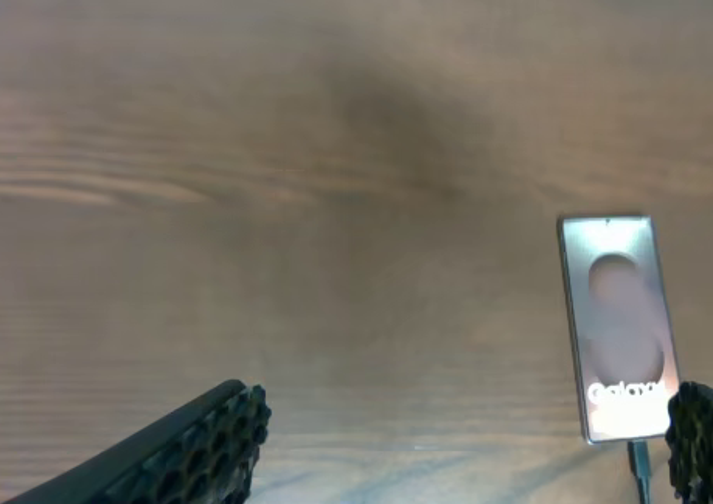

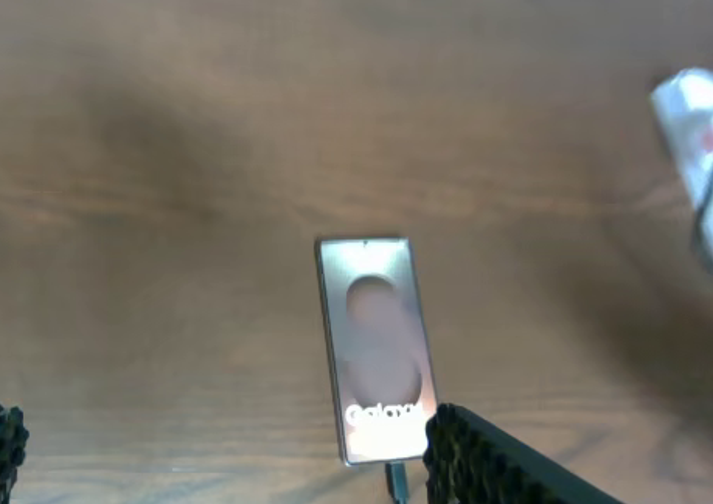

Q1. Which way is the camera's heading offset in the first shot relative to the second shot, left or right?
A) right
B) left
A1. B)

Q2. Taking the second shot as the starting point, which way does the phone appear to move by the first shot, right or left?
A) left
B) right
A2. B)

